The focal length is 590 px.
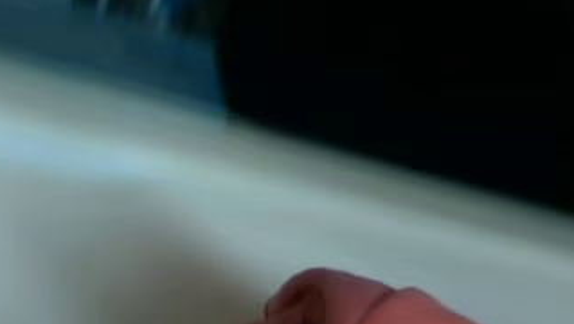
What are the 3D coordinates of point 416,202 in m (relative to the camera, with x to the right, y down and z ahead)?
(0.066, 0.020, 0.293)

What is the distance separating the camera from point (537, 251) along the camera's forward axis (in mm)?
296

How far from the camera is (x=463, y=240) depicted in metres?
0.293

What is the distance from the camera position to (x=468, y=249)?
0.962 ft

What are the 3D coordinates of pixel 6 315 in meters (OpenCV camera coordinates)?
(-0.127, 0.070, 0.276)

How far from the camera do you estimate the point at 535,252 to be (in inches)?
11.66

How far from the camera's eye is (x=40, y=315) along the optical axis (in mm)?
277

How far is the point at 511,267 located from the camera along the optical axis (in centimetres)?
29.5

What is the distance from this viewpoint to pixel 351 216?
11.35 inches

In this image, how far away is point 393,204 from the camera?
11.45 inches

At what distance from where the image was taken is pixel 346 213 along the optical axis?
288 mm

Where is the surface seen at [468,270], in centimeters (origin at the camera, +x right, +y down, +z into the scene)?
(9.3, 5.6, 29.4)
